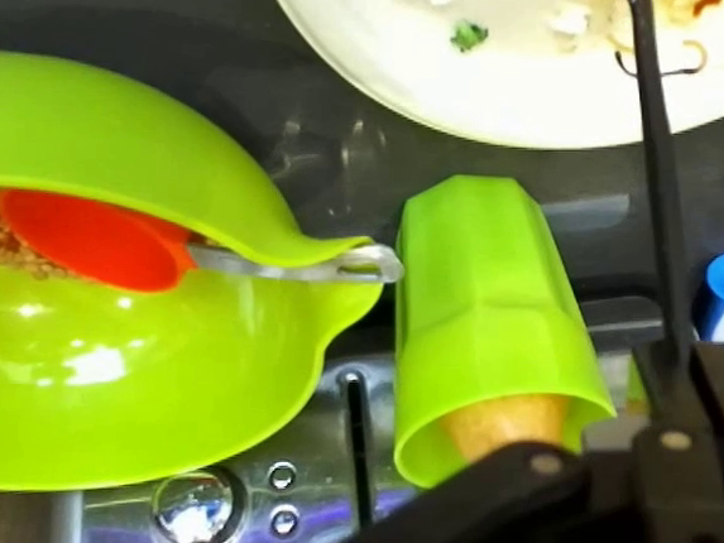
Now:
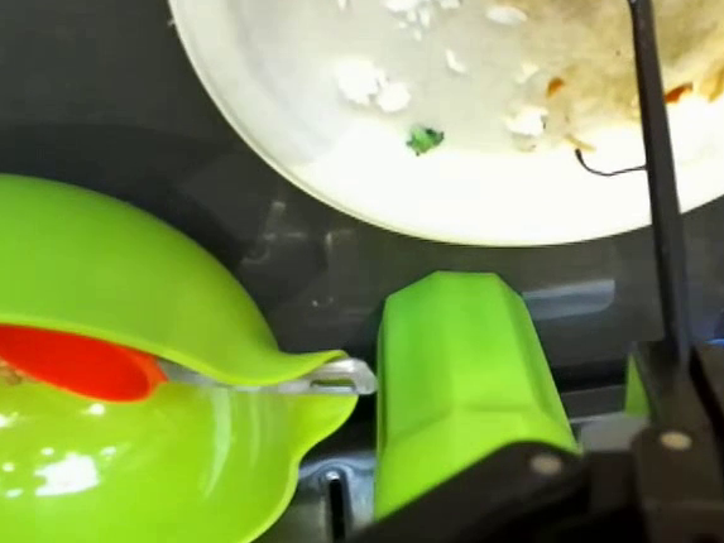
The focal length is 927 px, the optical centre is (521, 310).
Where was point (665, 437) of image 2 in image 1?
on the gripper
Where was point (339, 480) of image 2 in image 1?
[357, 381]
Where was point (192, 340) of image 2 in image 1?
[225, 218]
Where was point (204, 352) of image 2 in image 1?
[233, 230]
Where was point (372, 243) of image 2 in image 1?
[397, 144]
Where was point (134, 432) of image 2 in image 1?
[160, 325]
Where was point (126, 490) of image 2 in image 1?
[152, 382]
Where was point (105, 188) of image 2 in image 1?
[132, 78]
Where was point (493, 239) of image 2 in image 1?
[523, 140]
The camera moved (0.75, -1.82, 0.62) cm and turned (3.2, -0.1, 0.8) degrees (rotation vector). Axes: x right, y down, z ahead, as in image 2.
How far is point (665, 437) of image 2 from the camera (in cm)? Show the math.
Match in image 1: it moves with the camera, so can't triangulate
Depth by eye ~ 12.9 cm
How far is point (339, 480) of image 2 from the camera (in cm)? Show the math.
Match in image 1: (357, 381)
Lens distortion: small
Without the rotation = (357, 381) rotated by (-3.2, 0.1, -0.8) degrees = (359, 436)
Parallax in y = 436 - 480 = -44 px
Pixels from centre = 436 - 310 = 126 px
Depth = (focal length * move down - pixels from centre * move ahead) / parallax = (927 * (-1.82) - 126 * 0.62) / (-44) = (-1687.14 - 78.12) / (-44) = -1765.26 / (-44) = 40.1 cm
